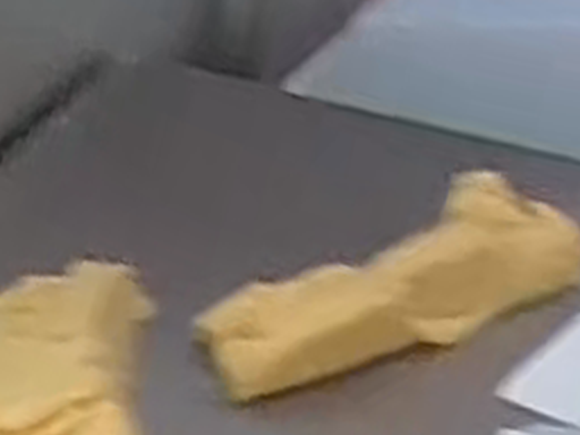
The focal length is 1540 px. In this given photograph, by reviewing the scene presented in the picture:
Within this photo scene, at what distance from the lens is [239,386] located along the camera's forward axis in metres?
0.91

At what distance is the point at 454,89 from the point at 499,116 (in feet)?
0.15

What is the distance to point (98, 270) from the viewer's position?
0.94 m

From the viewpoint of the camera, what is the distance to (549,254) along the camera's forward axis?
3.173 feet

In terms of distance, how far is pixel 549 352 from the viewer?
92.5 centimetres

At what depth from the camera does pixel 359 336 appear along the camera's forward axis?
3.010 ft

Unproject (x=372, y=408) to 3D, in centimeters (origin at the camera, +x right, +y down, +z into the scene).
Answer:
(4.8, 11.2, 90.7)

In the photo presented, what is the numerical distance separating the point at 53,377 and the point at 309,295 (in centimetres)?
19.1

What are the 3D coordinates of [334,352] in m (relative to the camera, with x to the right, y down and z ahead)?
(0.026, 0.080, 0.916)

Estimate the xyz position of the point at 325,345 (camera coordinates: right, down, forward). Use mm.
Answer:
(20, 75, 906)

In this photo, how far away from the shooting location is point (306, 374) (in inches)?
35.60

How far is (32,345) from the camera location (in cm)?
82.7

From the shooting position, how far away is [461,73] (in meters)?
1.33

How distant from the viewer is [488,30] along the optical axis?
124.2 cm
